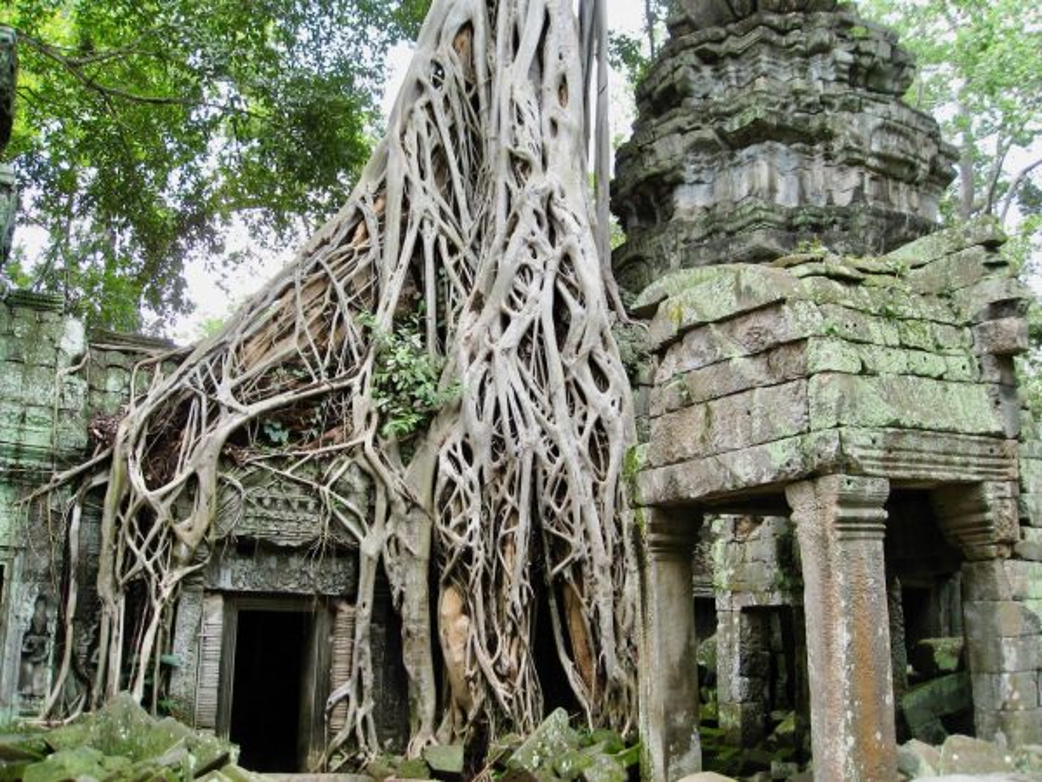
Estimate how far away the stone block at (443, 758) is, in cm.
639.8
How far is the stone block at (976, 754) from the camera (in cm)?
417.2
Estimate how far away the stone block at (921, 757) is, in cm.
411.7
